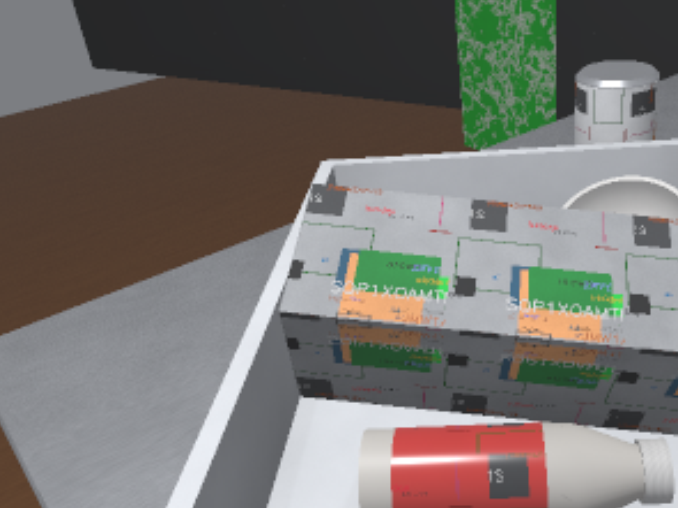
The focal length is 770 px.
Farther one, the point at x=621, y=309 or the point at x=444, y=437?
The point at x=444, y=437.
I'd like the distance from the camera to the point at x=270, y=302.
44.1 centimeters.
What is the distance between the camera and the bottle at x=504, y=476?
33.4 centimeters.
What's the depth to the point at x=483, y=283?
31.1 centimeters.
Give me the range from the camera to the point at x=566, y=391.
32.5 centimeters.
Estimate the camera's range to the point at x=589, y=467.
32.9 centimeters.
